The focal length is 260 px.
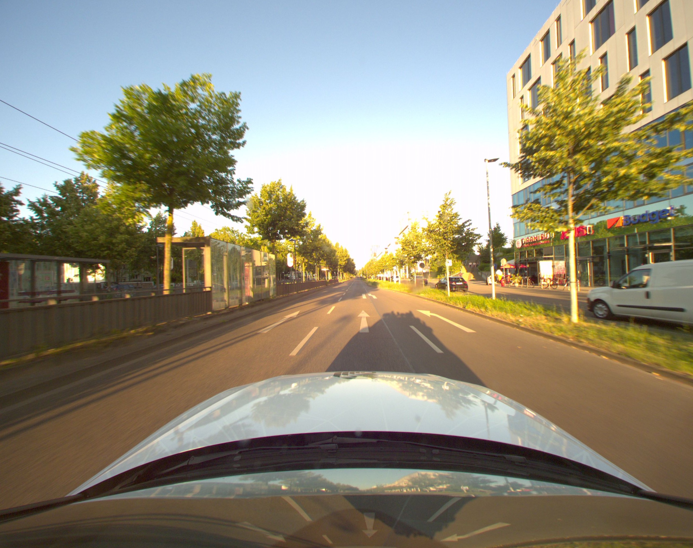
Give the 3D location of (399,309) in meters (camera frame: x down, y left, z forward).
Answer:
(1.68, -2.53, 12.39)

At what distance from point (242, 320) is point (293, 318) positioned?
6.28ft

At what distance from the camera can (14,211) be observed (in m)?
21.7

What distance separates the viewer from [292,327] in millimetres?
8282

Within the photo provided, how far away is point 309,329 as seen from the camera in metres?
7.95

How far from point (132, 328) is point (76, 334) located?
45.9 inches

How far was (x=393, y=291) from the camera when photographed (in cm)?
2742

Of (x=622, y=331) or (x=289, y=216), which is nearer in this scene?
(x=622, y=331)

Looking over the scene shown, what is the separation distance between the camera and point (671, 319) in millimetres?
6552

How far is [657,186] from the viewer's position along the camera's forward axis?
591 cm

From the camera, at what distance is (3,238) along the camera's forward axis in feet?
65.3

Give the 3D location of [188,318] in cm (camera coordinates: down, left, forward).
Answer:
(133, 481, 810)

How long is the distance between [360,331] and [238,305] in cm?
707

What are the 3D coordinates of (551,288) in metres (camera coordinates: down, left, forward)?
(1.20, -17.41, 21.83)

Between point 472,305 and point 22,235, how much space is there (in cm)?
3331

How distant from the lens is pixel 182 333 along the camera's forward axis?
6954mm

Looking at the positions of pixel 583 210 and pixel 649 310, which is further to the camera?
pixel 583 210

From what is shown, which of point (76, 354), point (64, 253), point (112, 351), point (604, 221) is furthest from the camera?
point (64, 253)

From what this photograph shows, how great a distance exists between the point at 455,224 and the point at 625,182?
10.5 meters

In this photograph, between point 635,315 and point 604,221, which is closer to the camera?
point 635,315

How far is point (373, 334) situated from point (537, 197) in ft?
24.2

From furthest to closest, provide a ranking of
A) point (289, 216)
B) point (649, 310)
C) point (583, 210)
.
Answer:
1. point (289, 216)
2. point (583, 210)
3. point (649, 310)

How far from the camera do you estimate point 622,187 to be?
6362mm
